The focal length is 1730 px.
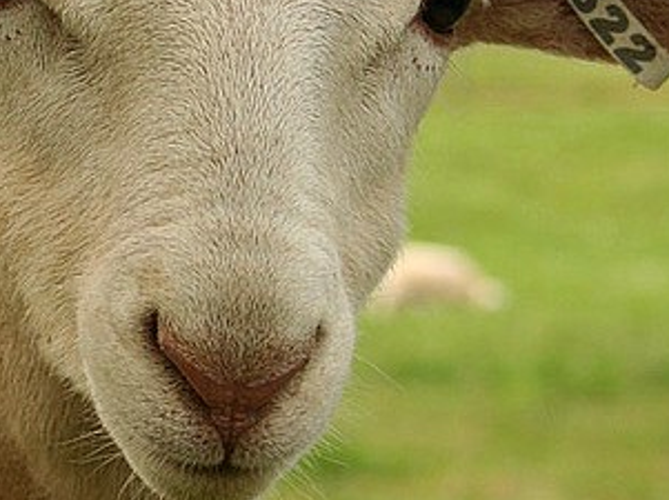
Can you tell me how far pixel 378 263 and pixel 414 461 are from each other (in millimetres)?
5528

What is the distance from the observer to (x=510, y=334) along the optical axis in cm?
1086

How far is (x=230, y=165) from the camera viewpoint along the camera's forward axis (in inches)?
84.7

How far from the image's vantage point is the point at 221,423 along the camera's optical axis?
2082 millimetres

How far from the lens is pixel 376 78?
2486 mm

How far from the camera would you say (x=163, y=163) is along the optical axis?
218 centimetres

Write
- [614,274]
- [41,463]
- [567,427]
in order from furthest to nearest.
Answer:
[614,274], [567,427], [41,463]

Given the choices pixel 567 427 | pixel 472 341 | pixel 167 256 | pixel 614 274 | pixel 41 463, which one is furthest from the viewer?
pixel 614 274

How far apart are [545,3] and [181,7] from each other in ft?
3.11

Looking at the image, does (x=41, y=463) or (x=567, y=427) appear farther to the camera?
(x=567, y=427)

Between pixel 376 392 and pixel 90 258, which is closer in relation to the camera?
pixel 90 258

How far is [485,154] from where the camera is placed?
2249 cm

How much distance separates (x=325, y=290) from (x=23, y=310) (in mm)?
568

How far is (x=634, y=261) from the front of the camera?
52.1 feet

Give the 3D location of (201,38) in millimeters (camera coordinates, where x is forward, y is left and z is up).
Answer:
(2249, 173, 275)

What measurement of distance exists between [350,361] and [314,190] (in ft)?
0.75

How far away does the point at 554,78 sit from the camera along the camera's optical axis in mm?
32863

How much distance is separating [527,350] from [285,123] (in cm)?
816

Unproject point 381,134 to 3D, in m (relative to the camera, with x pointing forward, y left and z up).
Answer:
(2.52, -0.07, 0.17)

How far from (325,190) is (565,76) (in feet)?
103

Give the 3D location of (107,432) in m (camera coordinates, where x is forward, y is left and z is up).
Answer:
(2.40, 0.32, -0.25)

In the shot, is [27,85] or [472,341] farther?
[472,341]

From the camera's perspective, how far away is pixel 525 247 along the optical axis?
1701cm
